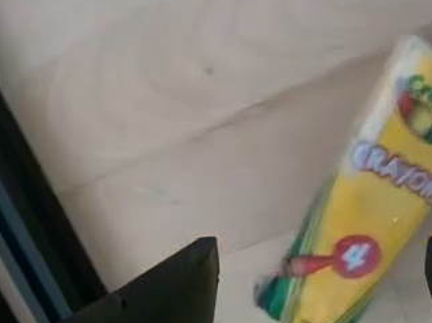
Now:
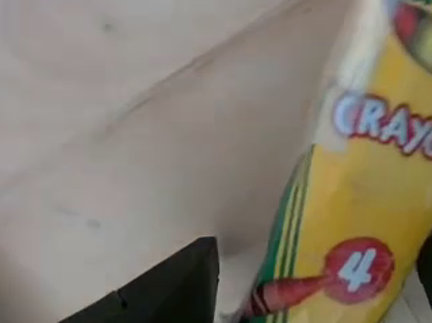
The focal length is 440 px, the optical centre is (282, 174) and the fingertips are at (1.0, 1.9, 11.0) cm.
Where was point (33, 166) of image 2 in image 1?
[140, 157]
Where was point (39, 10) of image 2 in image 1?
[164, 53]
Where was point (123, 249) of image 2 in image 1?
[194, 222]
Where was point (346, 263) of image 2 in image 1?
[348, 250]
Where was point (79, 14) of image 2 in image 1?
[190, 60]
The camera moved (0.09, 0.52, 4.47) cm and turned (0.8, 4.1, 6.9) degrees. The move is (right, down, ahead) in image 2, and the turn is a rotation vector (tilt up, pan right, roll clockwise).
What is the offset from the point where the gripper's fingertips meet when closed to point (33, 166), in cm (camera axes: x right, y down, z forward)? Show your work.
Match in image 1: (140, 157)
Lens distortion: small
Without the rotation = (140, 157) rotated by (-0.8, -4.1, -6.9) degrees = (104, 182)
Disparity in x = 104 - 33 = 71 px
Pixels from centre = 104 - 282 = -178 px
Depth = (focal length · move right - pixels from centre · move ahead) / disparity = (440 · 0.09 - (-178) · 4.47) / 71 = (39.6 - (-795.66)) / 71 = 835.26 / 71 = 11.8 cm
Right of the camera = (x - centre x) · depth / focal length = (33 - 282) · 11.8 / 440 = -6.7 cm
Down from the camera = (y - centre y) · depth / focal length = (166 - 174) · 11.8 / 440 = -0.2 cm
Offset = (right, down, depth) - fingertips = (-6.7, -0.2, 11.8) - (1.0, 1.9, 11.0) = (-7.7, -2.1, 0.8) cm
Between the fingers? no
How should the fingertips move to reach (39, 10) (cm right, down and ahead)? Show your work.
Match in image 1: (164, 53)
Lens distortion: small
Without the rotation = (164, 53) rotated by (-0.8, -4.1, -6.9) degrees = (116, 74)
Disparity in x = 116 - 39 = 77 px
Pixels from centre = 116 - 282 = -166 px
Depth = (focal length · move right - pixels from centre · move ahead) / disparity = (440 · 0.09 - (-166) · 4.47) / 77 = (39.6 - (-742.02)) / 77 = 781.62 / 77 = 10.2 cm
Right of the camera = (x - centre x) · depth / focal length = (39 - 282) · 10.2 / 440 = -5.6 cm
Down from the camera = (y - centre y) · depth / focal length = (10 - 174) · 10.2 / 440 = -3.8 cm
Offset = (right, down, depth) - fingertips = (-5.6, -3.8, 10.2) - (1.0, 1.9, 11.0) = (-6.6, -5.7, -0.8) cm
Between the fingers? no
